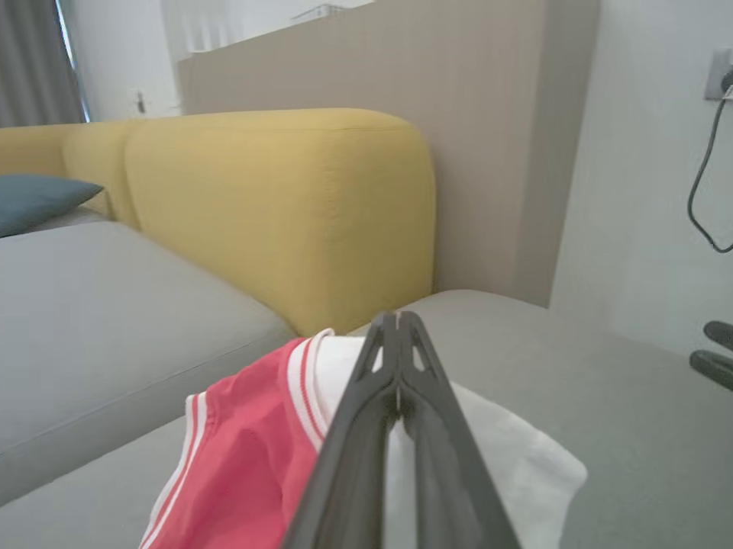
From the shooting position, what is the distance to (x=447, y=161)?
771mm

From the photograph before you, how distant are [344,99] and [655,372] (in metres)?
0.853

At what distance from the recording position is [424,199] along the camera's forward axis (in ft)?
2.438

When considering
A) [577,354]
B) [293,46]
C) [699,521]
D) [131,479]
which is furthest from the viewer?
[293,46]

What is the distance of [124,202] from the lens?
4.804 ft

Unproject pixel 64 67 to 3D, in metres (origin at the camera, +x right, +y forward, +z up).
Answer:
(-2.212, 2.851, 1.522)

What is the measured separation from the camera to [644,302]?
30.95 inches

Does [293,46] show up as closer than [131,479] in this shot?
No

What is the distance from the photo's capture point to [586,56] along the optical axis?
71.6cm

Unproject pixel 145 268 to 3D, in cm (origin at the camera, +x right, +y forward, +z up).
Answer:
(-50.8, 89.3, 1.3)

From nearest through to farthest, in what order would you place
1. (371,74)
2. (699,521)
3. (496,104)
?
1. (699,521)
2. (496,104)
3. (371,74)

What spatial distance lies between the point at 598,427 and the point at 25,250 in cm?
135.5

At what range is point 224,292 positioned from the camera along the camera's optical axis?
783 millimetres

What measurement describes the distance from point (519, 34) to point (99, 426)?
2.762ft

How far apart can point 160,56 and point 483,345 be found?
6.101ft

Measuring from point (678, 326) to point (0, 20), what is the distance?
13.323 feet

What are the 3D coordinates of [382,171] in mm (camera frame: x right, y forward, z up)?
(29, 650, 177)

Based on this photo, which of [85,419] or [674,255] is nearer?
[85,419]

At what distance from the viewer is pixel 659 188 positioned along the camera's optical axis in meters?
0.714

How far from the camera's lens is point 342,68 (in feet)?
2.988

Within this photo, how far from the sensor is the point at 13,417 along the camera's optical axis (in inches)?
17.95

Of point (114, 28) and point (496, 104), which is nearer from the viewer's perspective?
point (496, 104)

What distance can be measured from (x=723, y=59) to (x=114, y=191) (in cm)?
182.0
